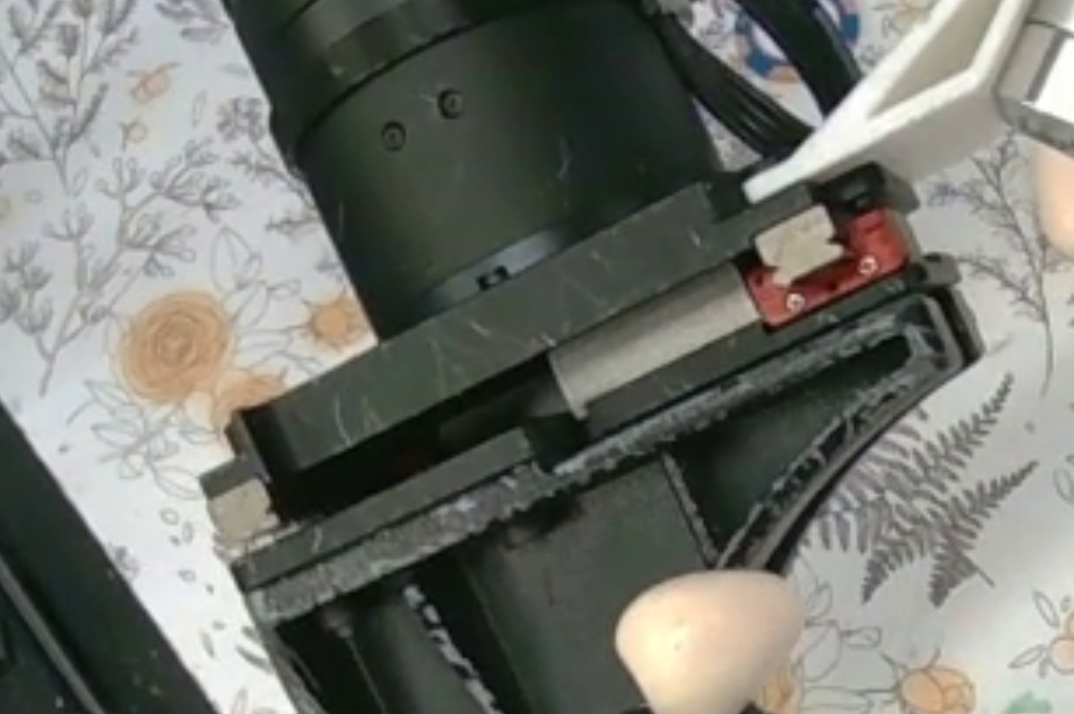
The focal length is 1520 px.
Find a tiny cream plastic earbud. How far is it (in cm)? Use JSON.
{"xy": [708, 631], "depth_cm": 13.8}
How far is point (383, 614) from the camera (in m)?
0.215
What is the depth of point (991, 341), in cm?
43.3
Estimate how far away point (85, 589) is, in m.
0.462
